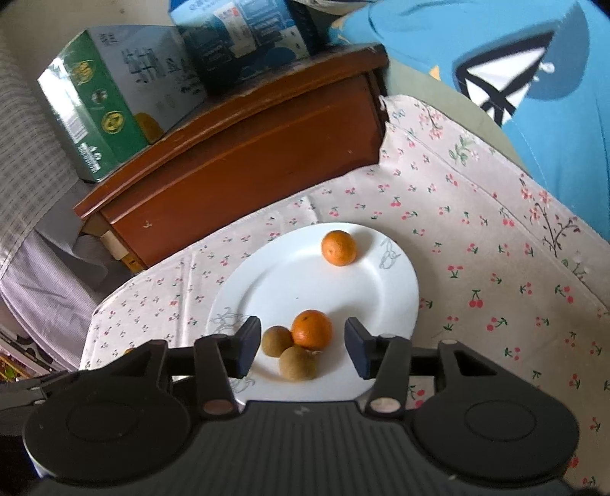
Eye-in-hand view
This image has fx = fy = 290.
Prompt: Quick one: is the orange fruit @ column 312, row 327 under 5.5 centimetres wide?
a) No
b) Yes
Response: b)

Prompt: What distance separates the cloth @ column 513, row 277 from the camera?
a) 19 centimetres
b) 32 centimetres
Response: a)

